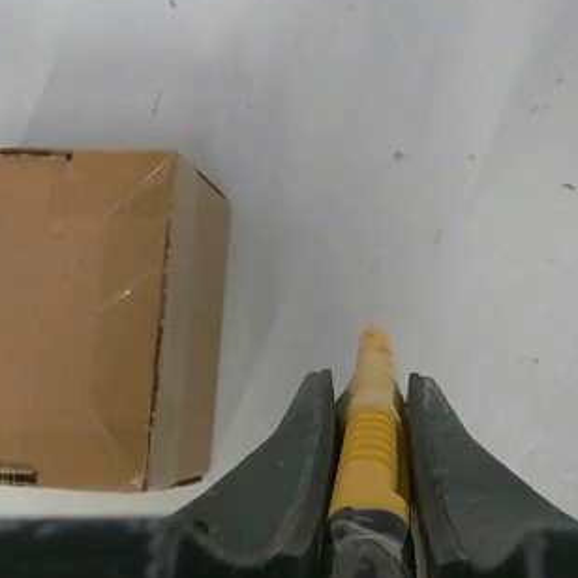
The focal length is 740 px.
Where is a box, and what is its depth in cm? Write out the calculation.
Location: (17, 314)
Edge pixels: (29, 485), (52, 151)
Size in pixels = √((52 − 29)² + (485 − 151)²) = 335 px
Actual size ≈ 10.9 cm
Depth = focal length × actual size / size in pixels = 740 × 10.9 / 335 = 24.1 cm
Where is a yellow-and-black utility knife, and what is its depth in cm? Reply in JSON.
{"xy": [370, 417], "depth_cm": 11.5}
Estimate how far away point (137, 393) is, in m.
0.229
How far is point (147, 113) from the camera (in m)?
0.306
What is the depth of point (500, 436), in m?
0.275
